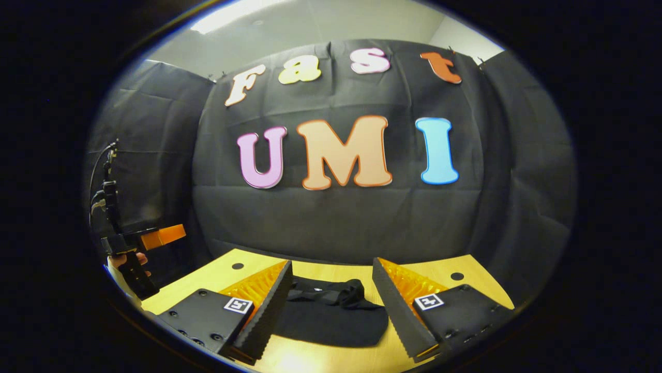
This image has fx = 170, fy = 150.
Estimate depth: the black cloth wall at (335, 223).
71.2 cm
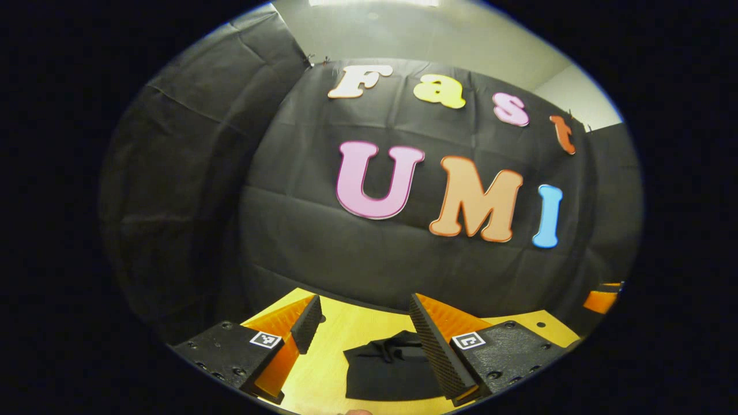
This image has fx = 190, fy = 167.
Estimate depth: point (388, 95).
61.1 cm
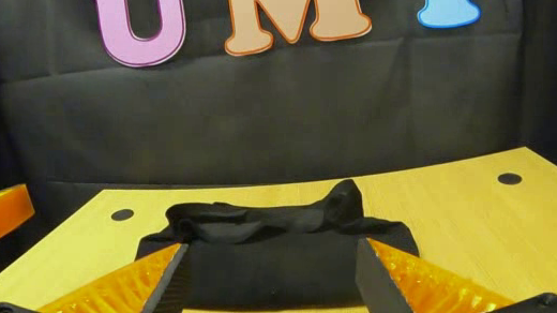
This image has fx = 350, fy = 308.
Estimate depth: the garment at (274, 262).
48.9 cm
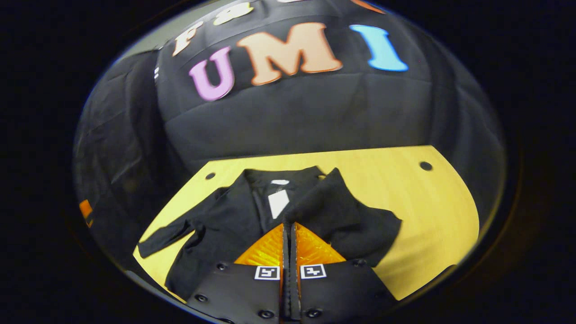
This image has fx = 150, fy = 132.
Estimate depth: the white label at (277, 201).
35.6 cm
